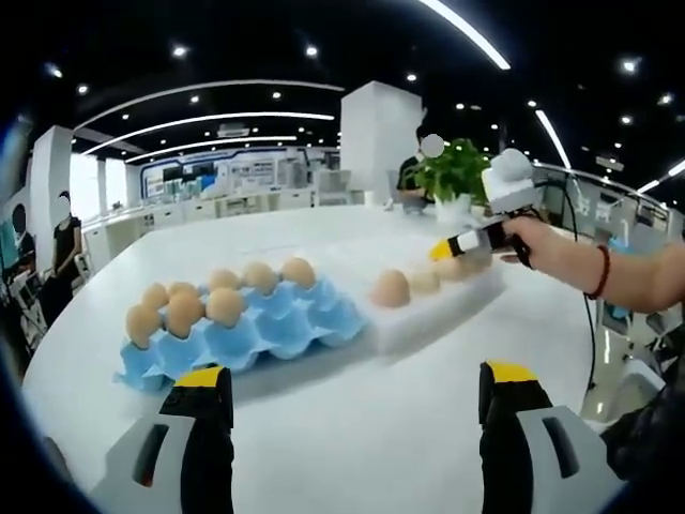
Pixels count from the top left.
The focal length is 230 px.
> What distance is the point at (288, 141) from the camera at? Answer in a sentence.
In this image, the depth of the point at (288, 141) is roughly 5599 millimeters.
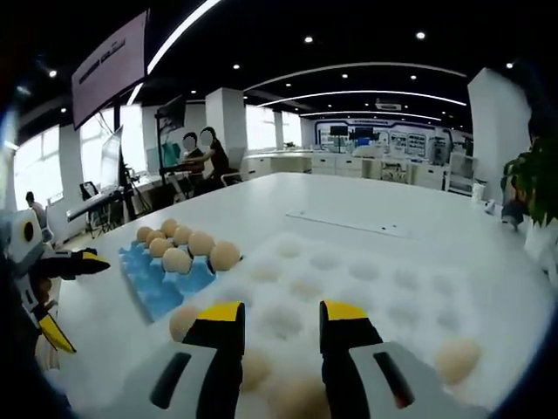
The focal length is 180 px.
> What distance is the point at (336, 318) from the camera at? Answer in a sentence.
In this image, the depth of the point at (336, 318) is roughly 84 millimeters.
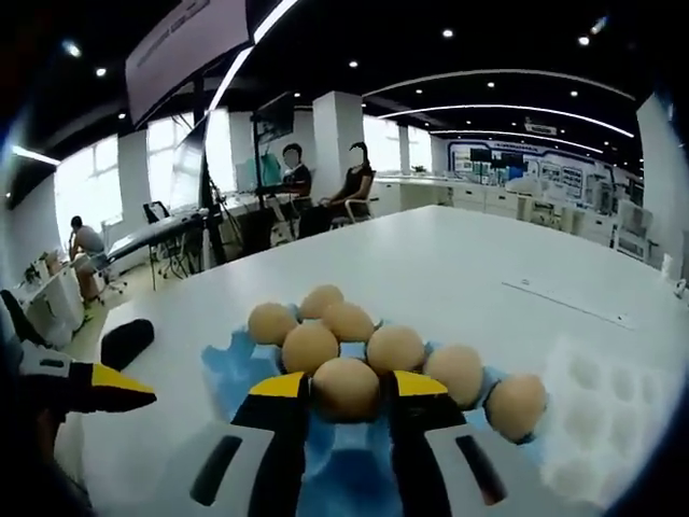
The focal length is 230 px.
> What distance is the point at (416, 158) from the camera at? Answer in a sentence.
In this image, the depth of the point at (416, 158) is roughly 5789 millimeters.
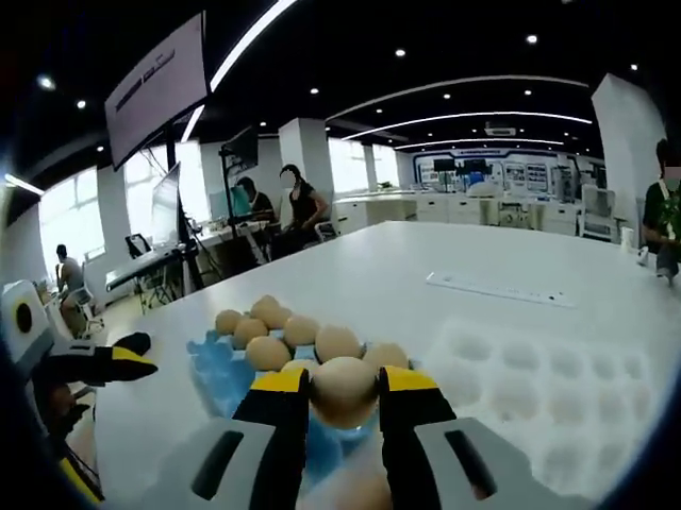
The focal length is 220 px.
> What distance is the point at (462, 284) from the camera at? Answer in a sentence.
In this image, the depth of the point at (462, 284) is roughly 367 millimeters.
